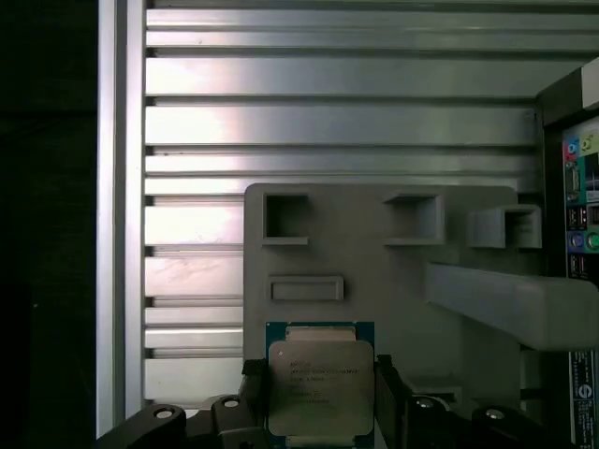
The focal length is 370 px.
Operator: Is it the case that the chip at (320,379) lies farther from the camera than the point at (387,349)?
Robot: No.
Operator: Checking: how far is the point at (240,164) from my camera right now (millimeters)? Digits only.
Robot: 297
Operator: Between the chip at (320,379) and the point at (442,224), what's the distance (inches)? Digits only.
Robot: 5.9
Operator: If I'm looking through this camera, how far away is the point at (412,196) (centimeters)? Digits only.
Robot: 26.0
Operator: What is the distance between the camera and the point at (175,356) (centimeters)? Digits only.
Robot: 29.0
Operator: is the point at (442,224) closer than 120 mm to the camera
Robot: No.
